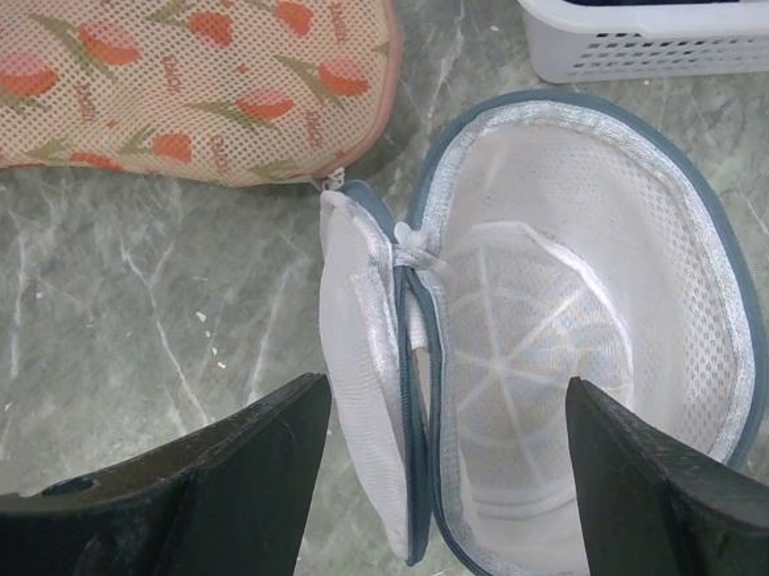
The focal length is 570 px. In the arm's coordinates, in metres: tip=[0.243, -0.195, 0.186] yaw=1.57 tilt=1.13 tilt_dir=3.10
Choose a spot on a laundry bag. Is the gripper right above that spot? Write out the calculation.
Laundry bag: pixel (555, 274)
Going straight down, the gripper lands at: (442, 399)
Error right in the image ≈ 0.068 m
Error up in the image ≈ 0.087 m
Image right, in the arm's axes = (cos(yaw), sin(yaw)) = (cos(1.57), sin(1.57)) = (0.001, 1.000)
Image up, in the arm's axes = (-sin(yaw), cos(yaw)) = (-1.000, 0.001)
Move = error right × image right + error up × image up = 0.068 × (0.001, 1.000) + 0.087 × (-1.000, 0.001) = (-0.087, 0.068) m
Goal = tip + move = (0.243, -0.195) + (-0.087, 0.068) = (0.156, -0.127) m
Distance to move = √((-0.087)² + 0.068²) = 0.110 m
Lined up (within 0.02 m)? 0.110 ≥ 0.02, so no
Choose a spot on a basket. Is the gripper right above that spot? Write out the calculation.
Basket: pixel (613, 46)
Going straight down, the gripper lands at: (442, 399)
Error right in the image ≈ 0.094 m
Error up in the image ≈ 0.207 m
Image right, in the arm's axes = (cos(yaw), sin(yaw)) = (cos(1.57), sin(1.57)) = (0.001, 1.000)
Image up, in the arm's axes = (-sin(yaw), cos(yaw)) = (-1.000, 0.001)
Move = error right × image right + error up × image up = 0.094 × (0.001, 1.000) + 0.207 × (-1.000, 0.001) = (-0.207, 0.094) m
Goal = tip + move = (0.243, -0.195) + (-0.207, 0.094) = (0.036, -0.101) m
Distance to move = √((-0.207)² + 0.094²) = 0.227 m
Lined up (within 0.02 m)? 0.227 ≥ 0.02, so no
